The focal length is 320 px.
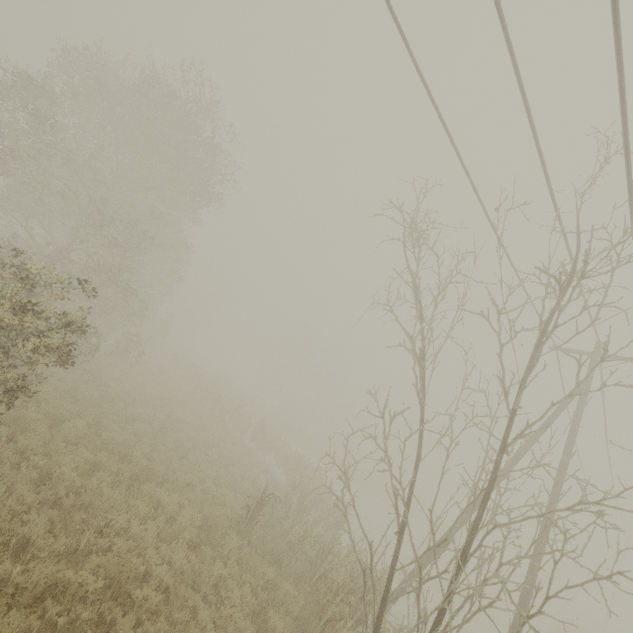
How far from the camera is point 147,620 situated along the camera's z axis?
596 cm

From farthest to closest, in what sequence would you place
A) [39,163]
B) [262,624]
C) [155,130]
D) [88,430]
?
1. [155,130]
2. [39,163]
3. [88,430]
4. [262,624]

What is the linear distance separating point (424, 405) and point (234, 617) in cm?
608

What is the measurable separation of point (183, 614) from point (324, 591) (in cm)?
353

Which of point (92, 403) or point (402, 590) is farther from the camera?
point (92, 403)

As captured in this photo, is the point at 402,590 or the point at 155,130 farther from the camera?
the point at 155,130

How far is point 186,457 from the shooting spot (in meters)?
14.0

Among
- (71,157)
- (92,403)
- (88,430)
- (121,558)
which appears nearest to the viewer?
(121,558)

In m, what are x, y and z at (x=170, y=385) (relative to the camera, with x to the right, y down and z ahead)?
(-10.75, 5.07, 23.33)

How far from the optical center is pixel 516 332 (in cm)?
686

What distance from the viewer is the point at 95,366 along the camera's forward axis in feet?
53.7

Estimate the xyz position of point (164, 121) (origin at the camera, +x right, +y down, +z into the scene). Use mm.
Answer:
(-8762, -11273, 18266)

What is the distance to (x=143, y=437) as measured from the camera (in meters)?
13.1

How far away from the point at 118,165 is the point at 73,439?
18.3 metres

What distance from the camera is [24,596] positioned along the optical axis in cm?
484

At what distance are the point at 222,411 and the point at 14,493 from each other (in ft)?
65.1

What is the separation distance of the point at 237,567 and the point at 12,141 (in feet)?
66.5

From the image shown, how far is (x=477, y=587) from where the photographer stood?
406 cm

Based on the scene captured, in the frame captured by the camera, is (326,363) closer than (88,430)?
No

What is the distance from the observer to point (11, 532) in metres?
5.58

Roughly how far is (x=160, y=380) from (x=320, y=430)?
3011 centimetres

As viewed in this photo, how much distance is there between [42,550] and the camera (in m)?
5.52
